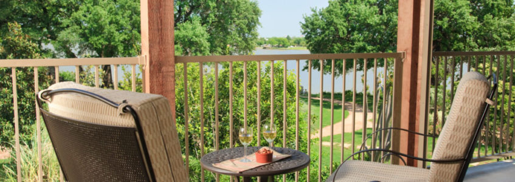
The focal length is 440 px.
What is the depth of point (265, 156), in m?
1.93
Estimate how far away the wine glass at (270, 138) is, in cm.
212.1
